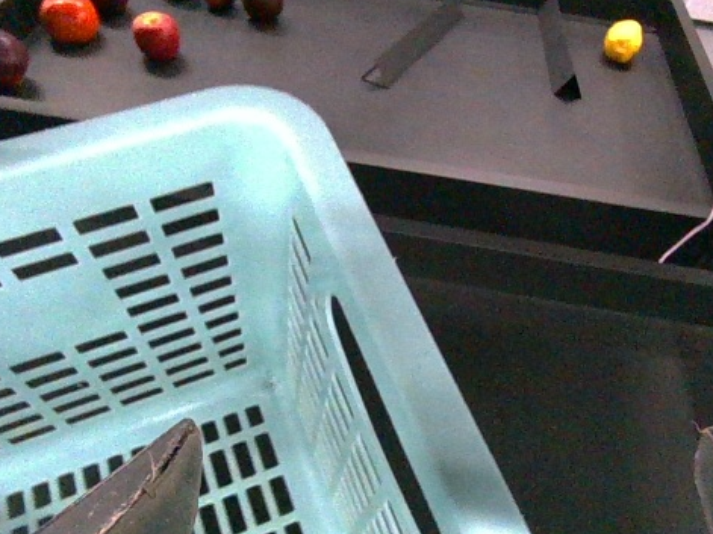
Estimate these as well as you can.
Let me check the distance from point (532,43) to point (202,132).
(a) 2.659 m (b) 1.634 m (c) 0.617 m (d) 1.004 m
(d)
am i right that point (354,282) is further from camera than point (542,267)
(a) No (b) Yes
(a)
Which one is closer to the lens, point (603,41) or point (202,132), in this image?
(a) point (202,132) (b) point (603,41)
(a)
Could you estimate how far point (532,43) is from the camera?
(a) 1.095 m (b) 1.761 m
(a)
